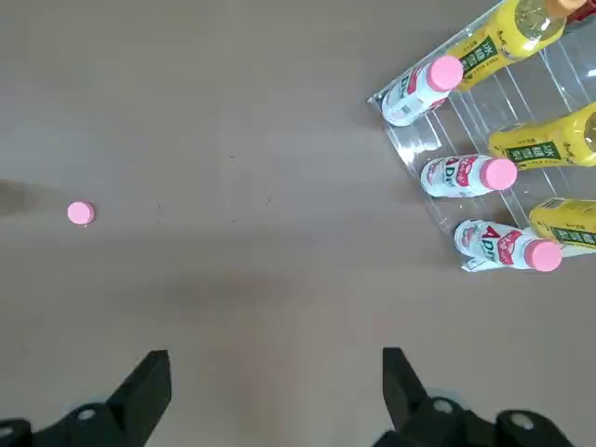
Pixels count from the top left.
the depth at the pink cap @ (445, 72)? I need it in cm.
42.2 centimetres.
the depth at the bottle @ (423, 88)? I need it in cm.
45.1 centimetres.
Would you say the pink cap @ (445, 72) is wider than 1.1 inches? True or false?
True.
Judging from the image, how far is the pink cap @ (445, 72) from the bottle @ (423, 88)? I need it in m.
I get 0.035 metres.
